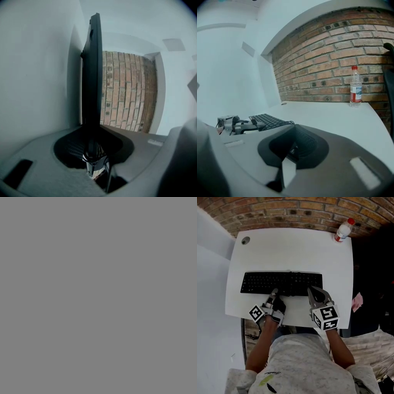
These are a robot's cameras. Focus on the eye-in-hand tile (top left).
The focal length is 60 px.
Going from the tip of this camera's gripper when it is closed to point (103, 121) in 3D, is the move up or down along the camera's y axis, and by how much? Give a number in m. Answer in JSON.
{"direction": "down", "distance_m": 0.152}

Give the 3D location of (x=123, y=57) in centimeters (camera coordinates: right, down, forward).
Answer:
(23.5, -36.6, 45.1)

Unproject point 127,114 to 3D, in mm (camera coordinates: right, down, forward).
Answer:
(265, 145, 509)

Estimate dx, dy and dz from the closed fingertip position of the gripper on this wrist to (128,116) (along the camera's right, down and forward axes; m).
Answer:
(0.289, 0.112, 0.401)

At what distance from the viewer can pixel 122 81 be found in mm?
475

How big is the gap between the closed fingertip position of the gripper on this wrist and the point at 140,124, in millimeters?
659

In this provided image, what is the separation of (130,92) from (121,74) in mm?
175

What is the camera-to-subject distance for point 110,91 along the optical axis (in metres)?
0.482

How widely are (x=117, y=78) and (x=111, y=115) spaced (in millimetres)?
318

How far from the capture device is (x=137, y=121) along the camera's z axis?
52.0 cm

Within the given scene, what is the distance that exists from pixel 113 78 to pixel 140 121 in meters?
0.503

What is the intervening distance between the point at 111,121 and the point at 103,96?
23.6 cm

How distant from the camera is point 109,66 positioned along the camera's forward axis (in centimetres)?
45.7

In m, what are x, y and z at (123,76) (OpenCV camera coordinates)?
(0.215, -0.187, 0.471)

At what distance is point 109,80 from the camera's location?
0.471m

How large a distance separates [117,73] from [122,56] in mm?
182

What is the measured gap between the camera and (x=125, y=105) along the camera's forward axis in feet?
1.638

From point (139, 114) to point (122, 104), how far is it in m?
0.222

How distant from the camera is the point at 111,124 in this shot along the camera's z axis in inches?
20.42

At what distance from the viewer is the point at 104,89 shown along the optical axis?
1.570 ft

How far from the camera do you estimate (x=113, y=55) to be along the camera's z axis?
1.465ft
